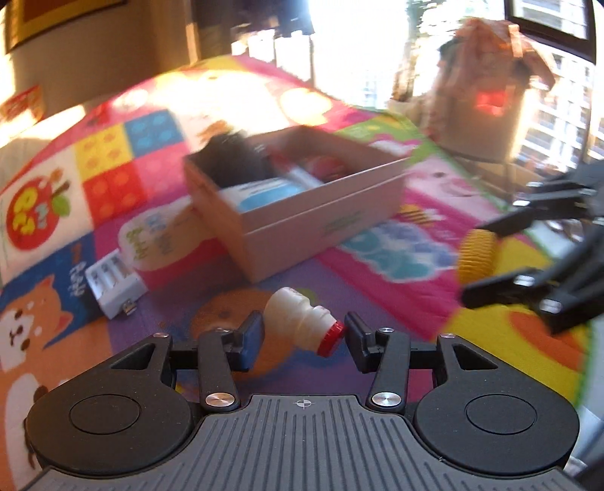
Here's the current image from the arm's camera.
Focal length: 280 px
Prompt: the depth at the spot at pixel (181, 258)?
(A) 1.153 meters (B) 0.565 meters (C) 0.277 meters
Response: C

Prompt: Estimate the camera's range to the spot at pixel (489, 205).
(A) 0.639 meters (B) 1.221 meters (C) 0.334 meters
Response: C

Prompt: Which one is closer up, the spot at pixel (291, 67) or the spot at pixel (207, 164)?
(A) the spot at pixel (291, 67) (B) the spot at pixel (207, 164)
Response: B

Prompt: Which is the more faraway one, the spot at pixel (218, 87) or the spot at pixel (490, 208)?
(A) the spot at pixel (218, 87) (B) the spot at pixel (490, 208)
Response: A

